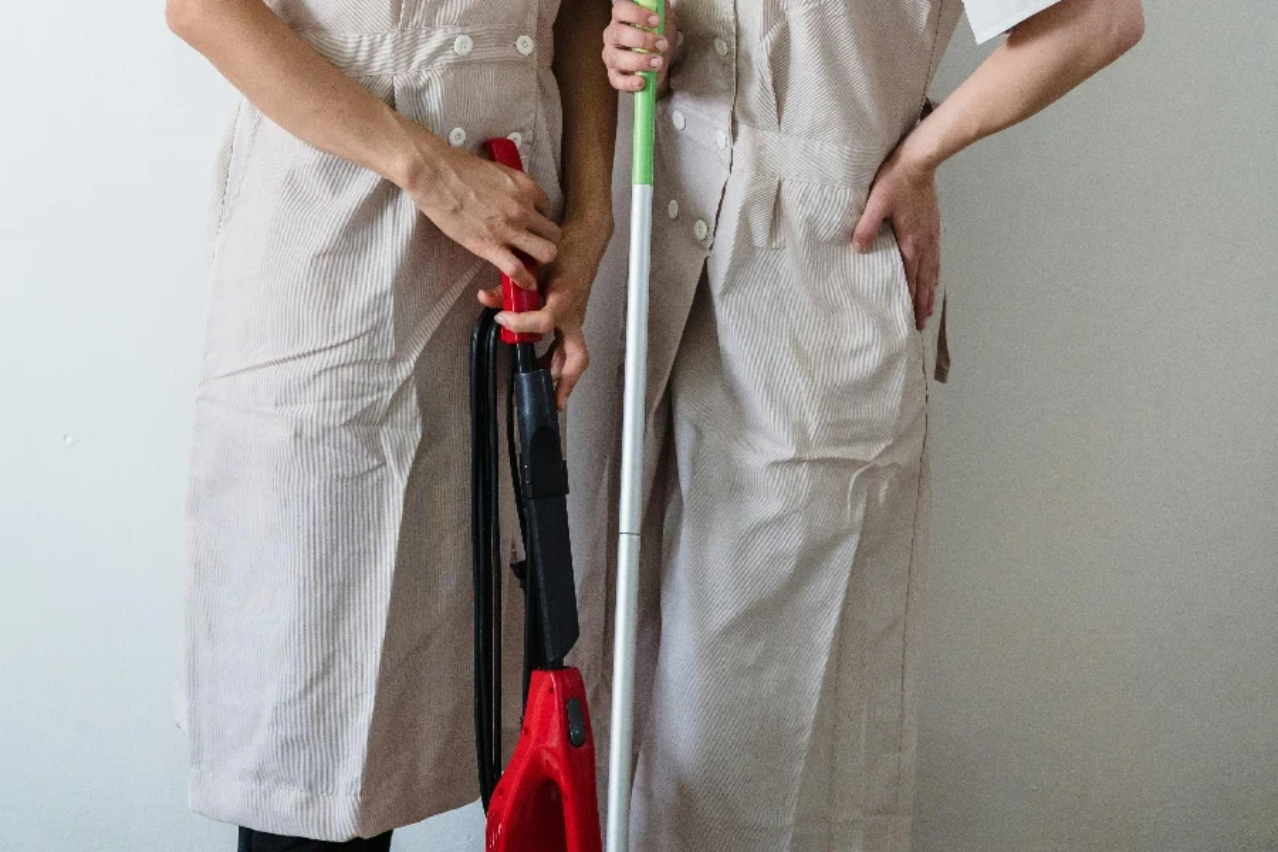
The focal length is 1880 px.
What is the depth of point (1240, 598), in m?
2.357
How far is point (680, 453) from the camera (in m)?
1.824
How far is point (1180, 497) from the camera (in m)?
2.314
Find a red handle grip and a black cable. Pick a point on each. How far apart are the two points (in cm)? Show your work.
Red handle grip: at (507, 284), depth ≈ 171.7 cm
Black cable: at (487, 554), depth ≈ 174.8 cm
Difference in the image plane ≈ 25.0 cm
Depth difference = 174.8 - 171.7 = 3.1 cm
Straight-line distance = √(difference in the image plane² + depth difference²) = √(25.0² + 3.1²) = 25.2 cm
